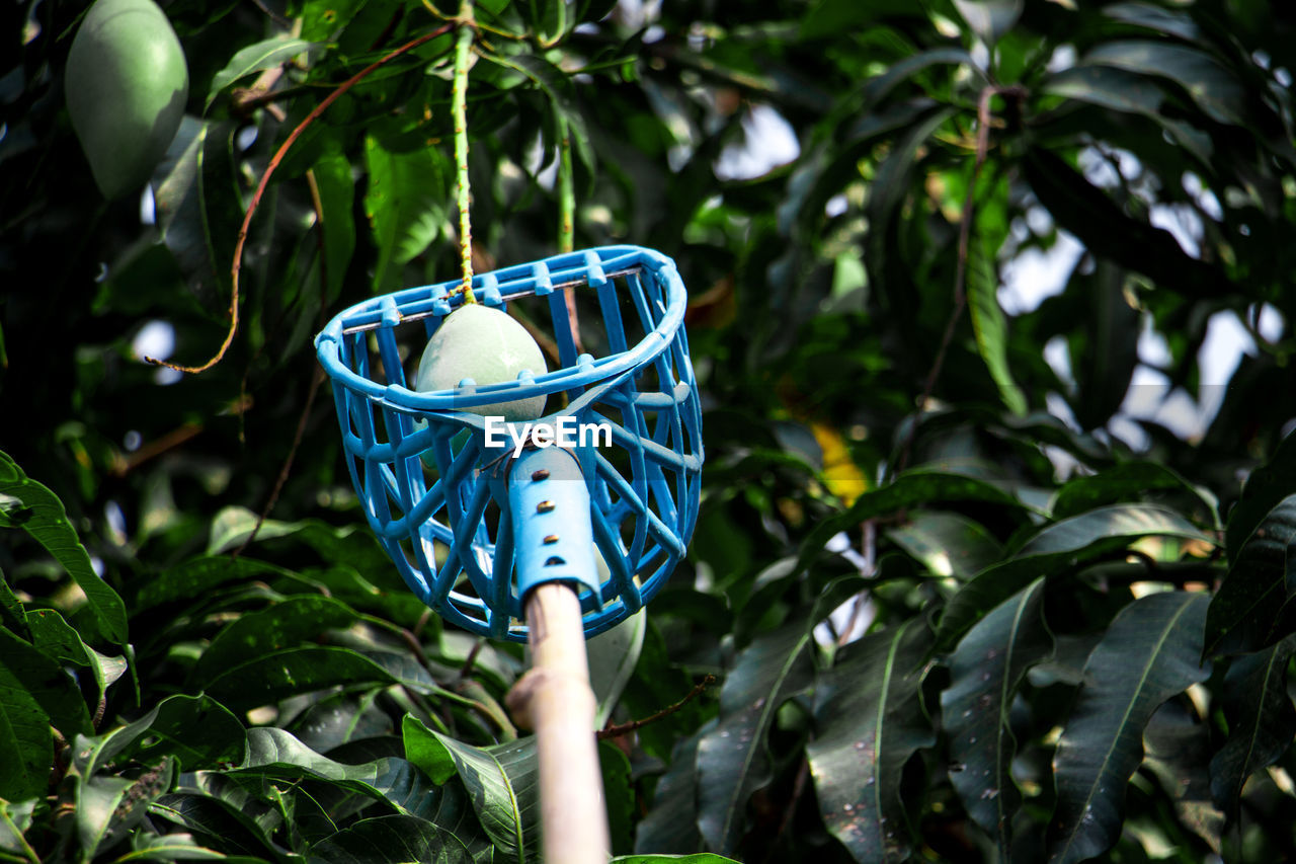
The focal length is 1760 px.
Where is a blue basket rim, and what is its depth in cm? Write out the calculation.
Position in the image: (514, 386)
Edge pixels: (320, 362), (685, 300)
Size in the image = √((685 − 320)² + (362 − 300)²) = 370 px
Physical size ≈ 15.3 cm
Distance from the camera = focal length × physical size ÷ size in the image = 1760 × 15.3 ÷ 370 = 72.8 cm
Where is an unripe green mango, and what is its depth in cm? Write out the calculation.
Position in the image: (482, 359)
Edge pixels: (431, 335), (545, 397)
Size in the image = √((545 − 431)² + (397 − 335)²) = 130 px
Physical size ≈ 5.4 cm
Distance from the camera = focal length × physical size ÷ size in the image = 1760 × 5.4 ÷ 130 = 73.1 cm
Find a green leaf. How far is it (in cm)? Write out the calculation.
Position in the image: (754, 717)
Edge pixels: (703, 835), (837, 580)
Size in the image = √((837 − 703)² + (835 − 580)²) = 288 px
Physical size ≈ 17.1 cm
Distance from the camera = focal length × physical size ÷ size in the image = 1760 × 17.1 ÷ 288 = 104.5 cm
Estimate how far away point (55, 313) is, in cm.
116.3
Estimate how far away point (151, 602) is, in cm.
106.0
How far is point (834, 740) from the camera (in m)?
1.017
